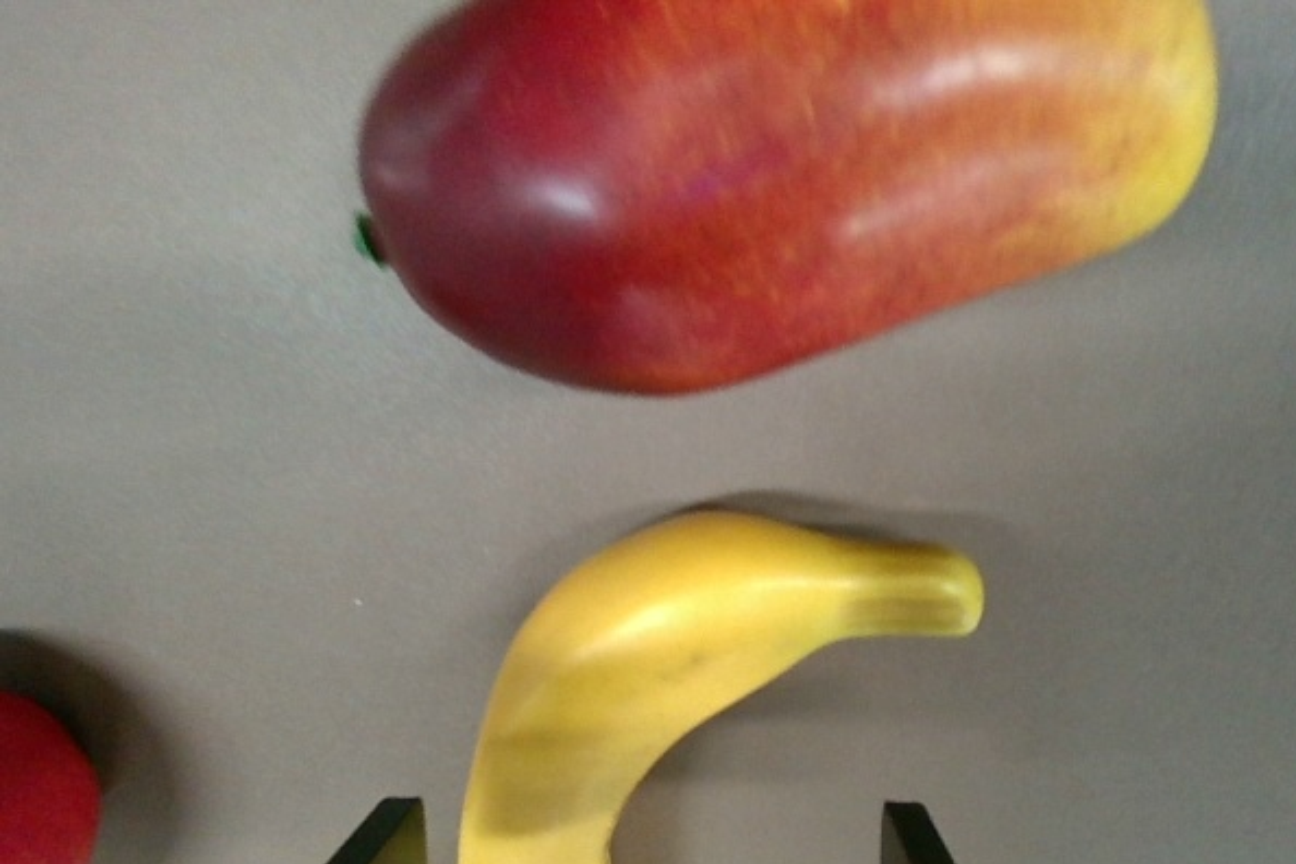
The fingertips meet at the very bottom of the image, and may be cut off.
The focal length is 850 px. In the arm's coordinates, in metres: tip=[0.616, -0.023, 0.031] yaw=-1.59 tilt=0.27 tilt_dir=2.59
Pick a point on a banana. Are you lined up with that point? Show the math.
Banana: at (590, 766)
Going straight down, the gripper lands at: (683, 747)
Error right in the picture ≈ -0.011 m
Error up in the picture ≈ 0.018 m (as if seen from straight overhead; perspective puts the point's pixel below the landing spot)
Picture right, in the arm's axes = (cos(yaw), sin(yaw)) = (cos(-1.59), sin(-1.59)) = (-0.019, -1.000)
Picture up, in the arm's axes = (-sin(yaw), cos(yaw)) = (1.000, -0.019)
Move = error right × picture right + error up × picture up = -0.011 × (-0.019, -1.000) + 0.018 × (1.000, -0.019) = (0.018, 0.011) m
Goal = tip + move = (0.616, -0.023) + (0.018, 0.011) = (0.634, -0.012) m
Length of the move = √(0.018² + 0.011²) = 0.021 m
Lined up (within 0.02 m)? 0.021 ≥ 0.02, so no
